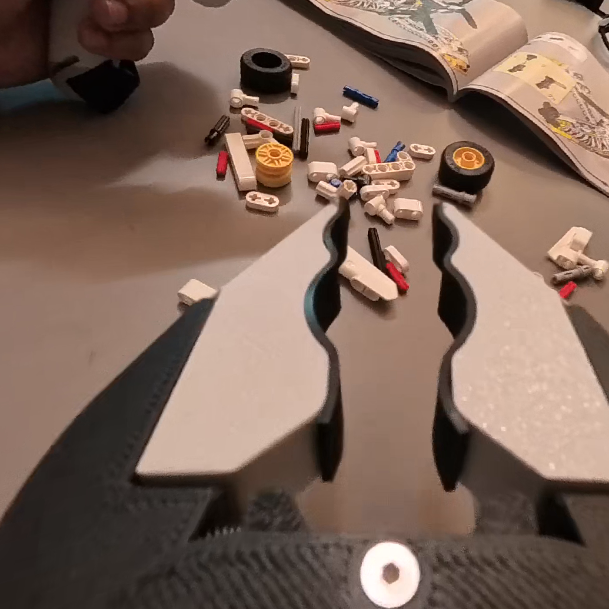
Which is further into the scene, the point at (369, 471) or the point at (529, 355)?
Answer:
The point at (369, 471)
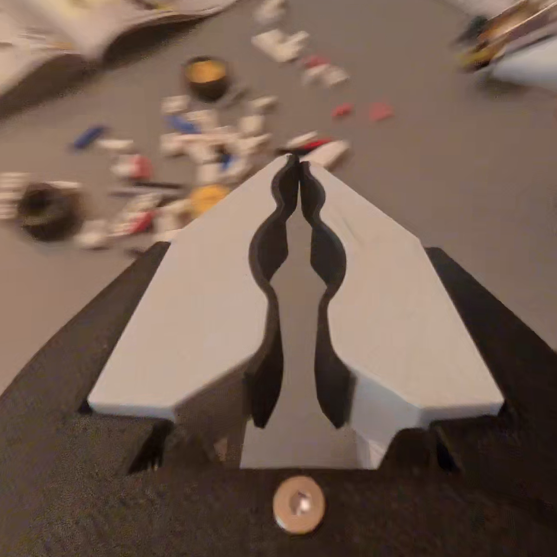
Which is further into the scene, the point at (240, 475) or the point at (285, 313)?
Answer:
The point at (285, 313)
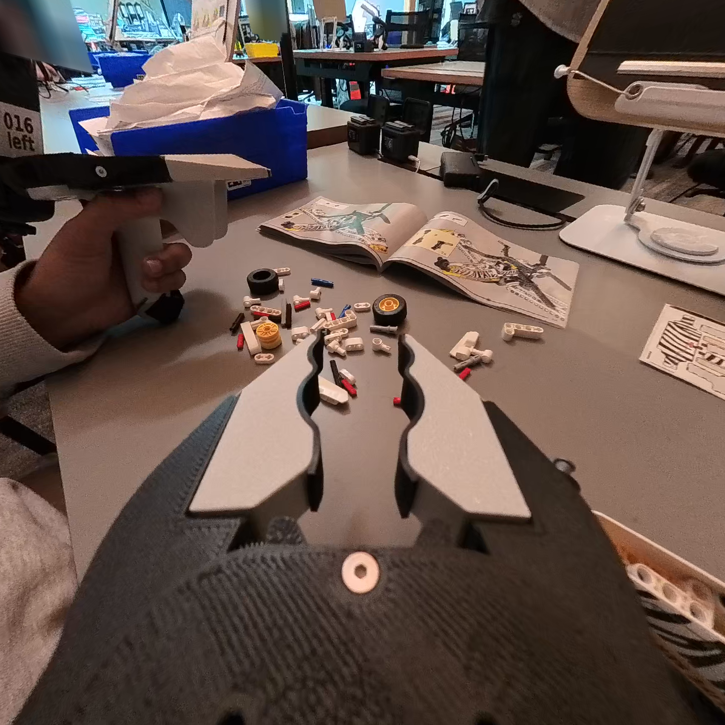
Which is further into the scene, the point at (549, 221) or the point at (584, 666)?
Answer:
The point at (549, 221)
